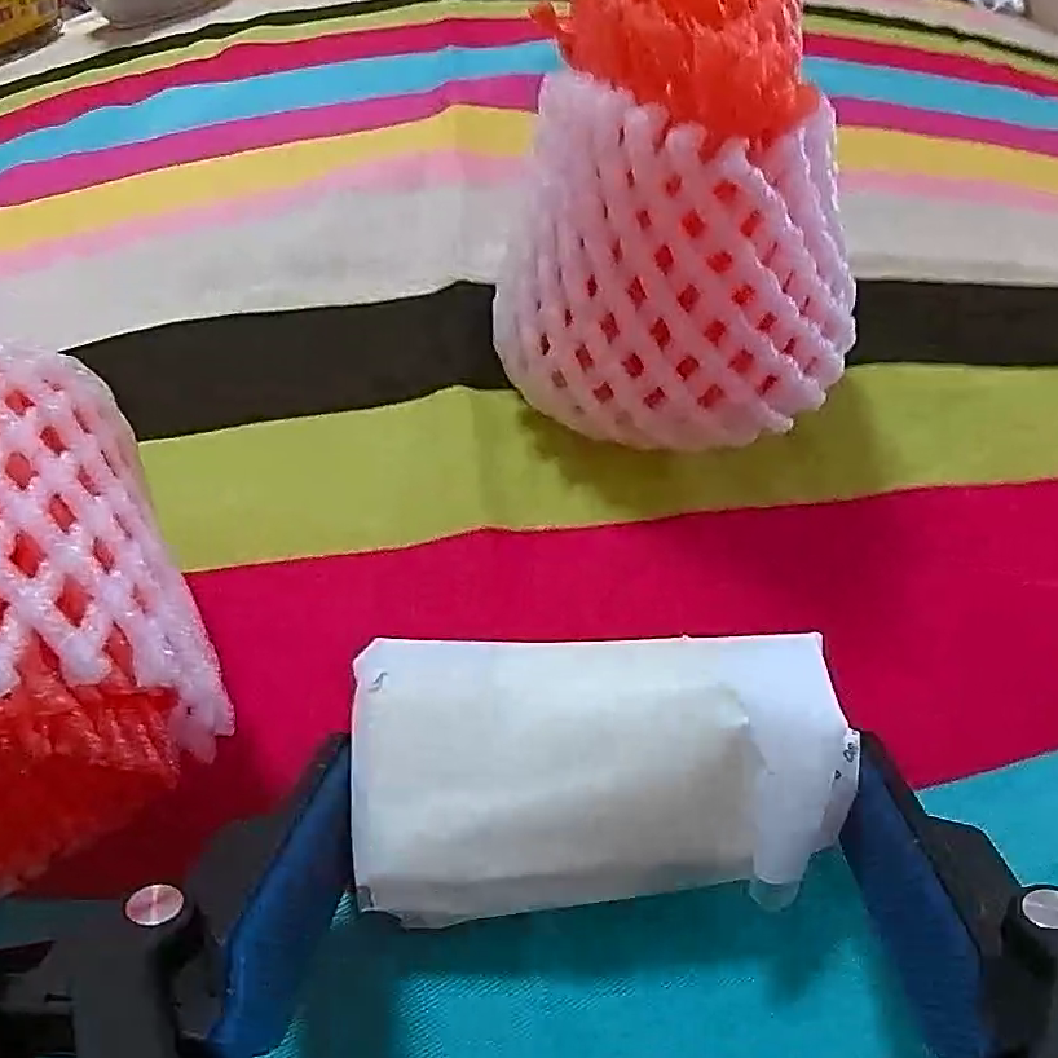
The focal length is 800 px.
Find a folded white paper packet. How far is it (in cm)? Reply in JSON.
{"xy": [582, 768], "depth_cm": 10.3}
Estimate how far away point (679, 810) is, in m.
0.102
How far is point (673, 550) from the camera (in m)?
0.159
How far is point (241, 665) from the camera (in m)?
0.136
